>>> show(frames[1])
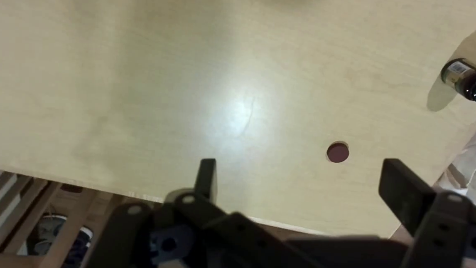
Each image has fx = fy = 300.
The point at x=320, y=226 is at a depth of 69.7 cm.
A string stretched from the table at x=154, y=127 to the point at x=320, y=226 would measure 43.3 cm.
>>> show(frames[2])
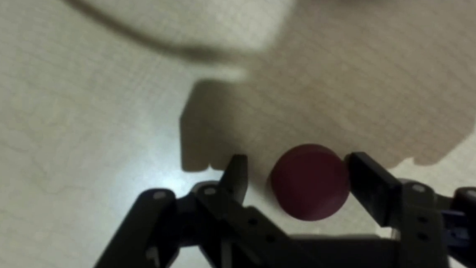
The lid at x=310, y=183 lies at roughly 15.4 cm from the camera.
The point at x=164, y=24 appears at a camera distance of 14.6 cm.
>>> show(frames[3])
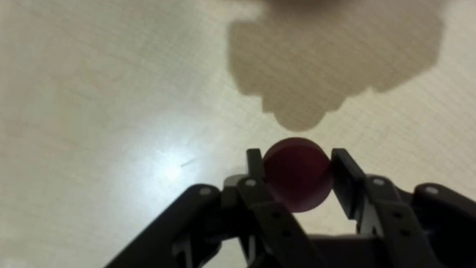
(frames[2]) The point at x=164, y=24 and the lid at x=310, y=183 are 10.5 cm apart.
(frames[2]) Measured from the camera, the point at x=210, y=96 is 15.5 cm away.
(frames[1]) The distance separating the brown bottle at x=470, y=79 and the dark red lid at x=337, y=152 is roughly 23.4 cm.
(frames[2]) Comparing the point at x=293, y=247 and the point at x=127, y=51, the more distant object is the point at x=127, y=51.
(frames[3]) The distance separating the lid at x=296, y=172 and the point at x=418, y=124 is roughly 12.8 cm.
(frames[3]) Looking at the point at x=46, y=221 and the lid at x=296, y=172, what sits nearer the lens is the lid at x=296, y=172.
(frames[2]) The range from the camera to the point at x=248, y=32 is 14.8 cm.
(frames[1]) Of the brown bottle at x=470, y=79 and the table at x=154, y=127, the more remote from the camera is the table.
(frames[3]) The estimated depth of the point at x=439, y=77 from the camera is 22.1 cm.
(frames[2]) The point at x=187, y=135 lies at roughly 15.9 cm from the camera.
